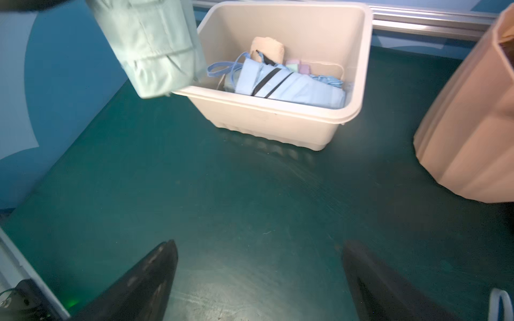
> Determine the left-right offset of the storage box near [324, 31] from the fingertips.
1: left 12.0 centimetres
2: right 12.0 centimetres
2
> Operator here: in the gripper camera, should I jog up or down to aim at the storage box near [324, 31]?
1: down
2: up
2
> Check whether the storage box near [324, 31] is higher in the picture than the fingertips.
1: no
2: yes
2
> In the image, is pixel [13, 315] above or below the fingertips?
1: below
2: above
1
